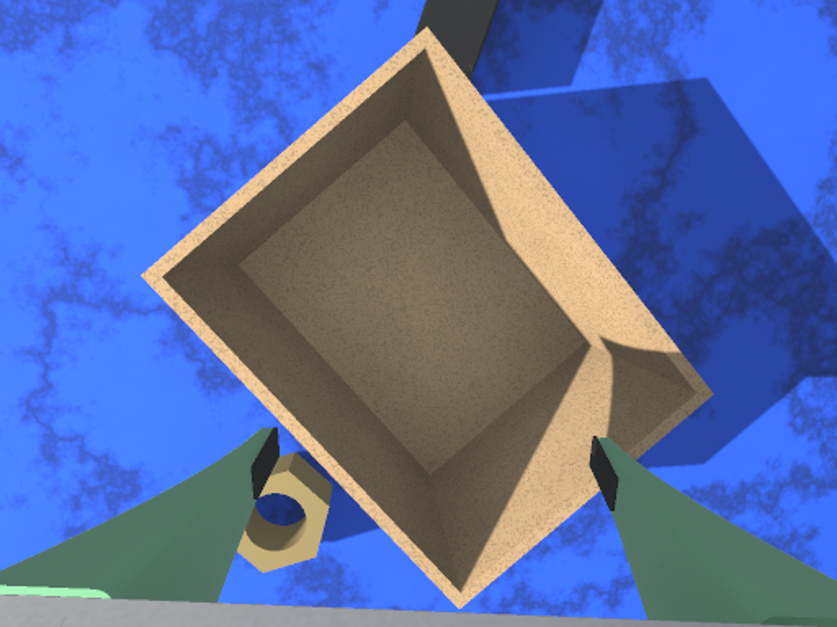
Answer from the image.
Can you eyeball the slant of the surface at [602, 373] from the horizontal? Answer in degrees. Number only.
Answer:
90
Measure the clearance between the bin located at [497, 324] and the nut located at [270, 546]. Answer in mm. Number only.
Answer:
32
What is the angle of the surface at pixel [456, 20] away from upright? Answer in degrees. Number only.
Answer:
90
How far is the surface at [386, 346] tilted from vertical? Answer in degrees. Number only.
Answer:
90
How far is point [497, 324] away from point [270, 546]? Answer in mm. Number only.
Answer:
131
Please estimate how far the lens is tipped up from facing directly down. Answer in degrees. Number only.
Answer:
9
